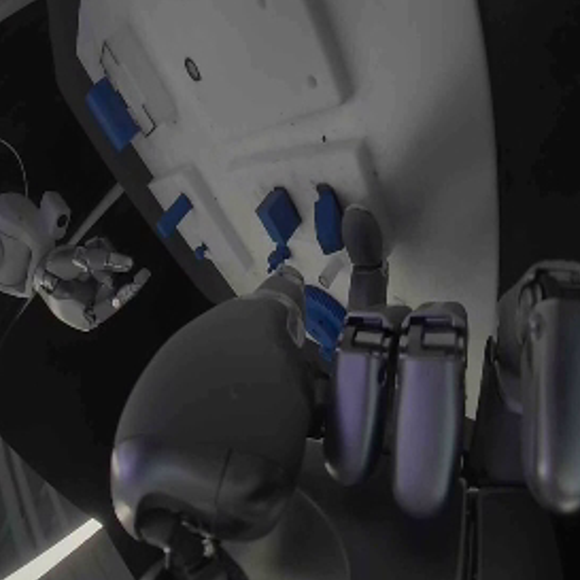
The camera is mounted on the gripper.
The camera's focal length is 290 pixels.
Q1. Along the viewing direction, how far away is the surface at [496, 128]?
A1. 7.6 centimetres

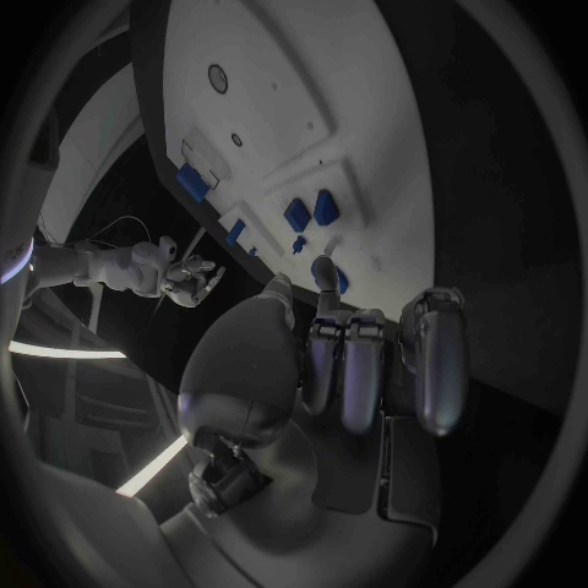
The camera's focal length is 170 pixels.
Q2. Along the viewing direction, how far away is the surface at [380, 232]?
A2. 13.3 centimetres

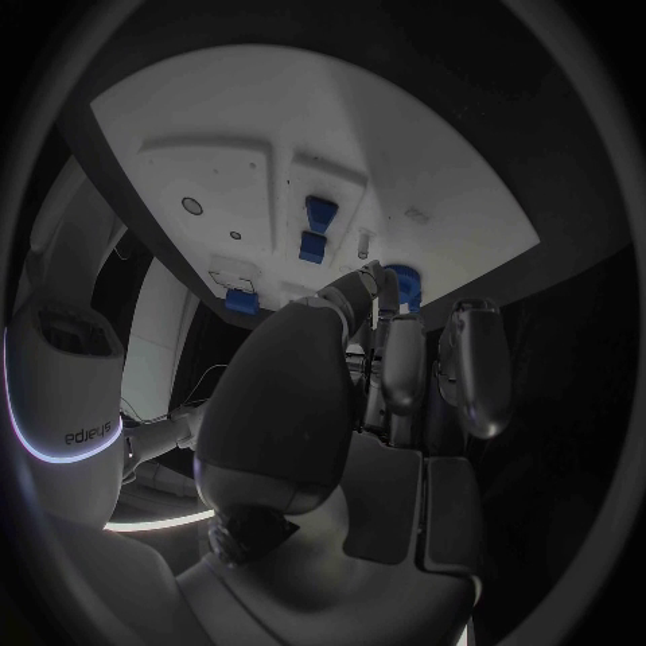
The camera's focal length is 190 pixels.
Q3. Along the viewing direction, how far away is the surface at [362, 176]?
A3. 11.1 centimetres

